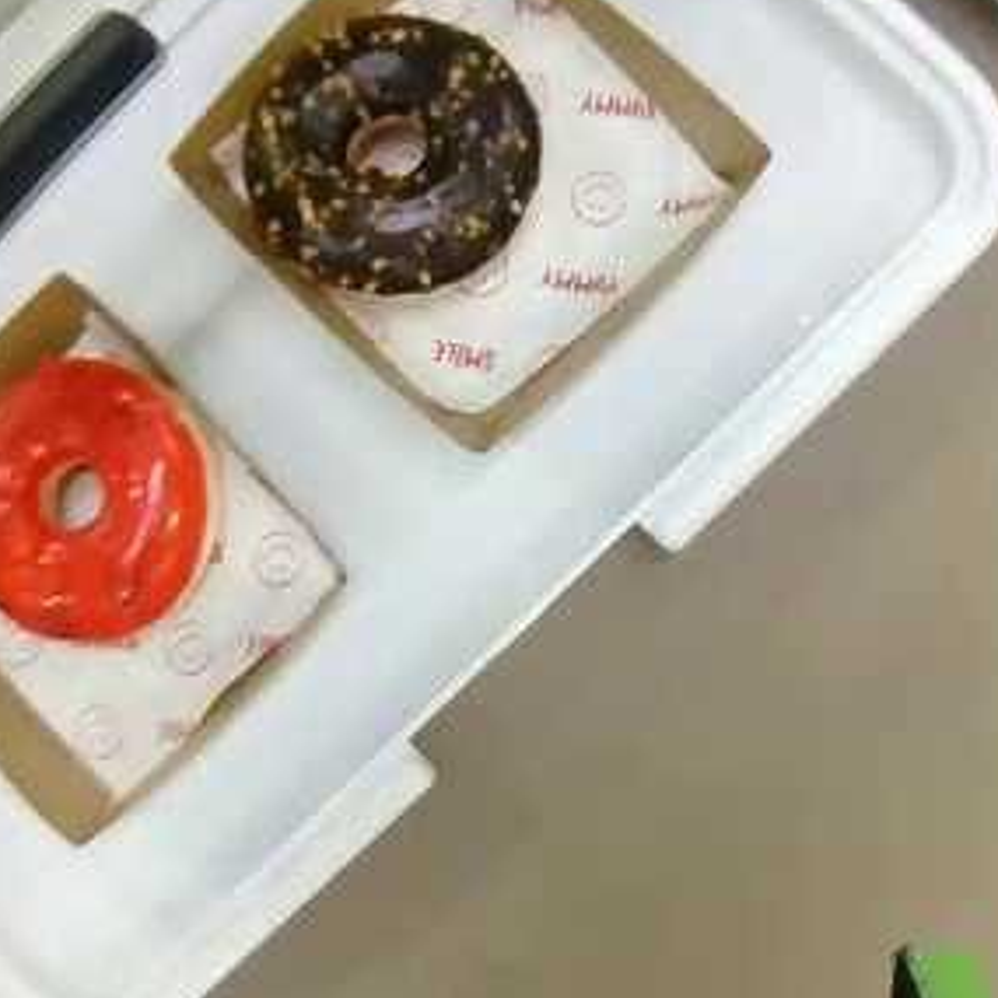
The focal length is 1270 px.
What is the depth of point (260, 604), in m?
0.41
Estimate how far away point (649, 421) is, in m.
0.39
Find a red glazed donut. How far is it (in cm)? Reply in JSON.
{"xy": [92, 583], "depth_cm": 38.6}
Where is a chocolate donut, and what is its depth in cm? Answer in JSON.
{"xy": [397, 78], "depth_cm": 36.7}
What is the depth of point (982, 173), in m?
0.35
